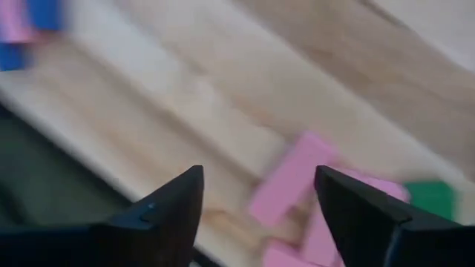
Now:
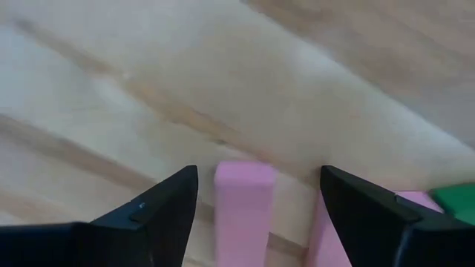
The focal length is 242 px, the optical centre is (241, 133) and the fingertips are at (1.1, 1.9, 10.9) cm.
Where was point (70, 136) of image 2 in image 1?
[176, 112]
